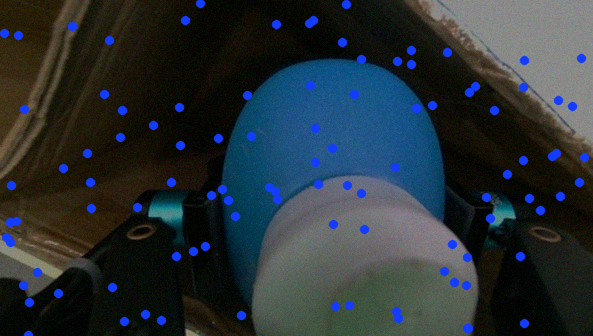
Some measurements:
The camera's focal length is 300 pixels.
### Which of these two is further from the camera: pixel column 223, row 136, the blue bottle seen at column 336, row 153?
pixel column 223, row 136

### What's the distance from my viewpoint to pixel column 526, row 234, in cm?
7.4 cm

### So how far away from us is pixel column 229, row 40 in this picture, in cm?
20.9 cm

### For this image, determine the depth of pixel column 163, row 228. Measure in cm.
7.7 cm

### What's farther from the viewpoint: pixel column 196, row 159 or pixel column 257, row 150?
pixel column 196, row 159

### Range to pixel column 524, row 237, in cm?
7.3 cm

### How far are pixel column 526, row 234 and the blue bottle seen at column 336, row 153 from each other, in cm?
5.1 cm

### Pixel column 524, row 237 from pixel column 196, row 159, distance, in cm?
17.2 cm

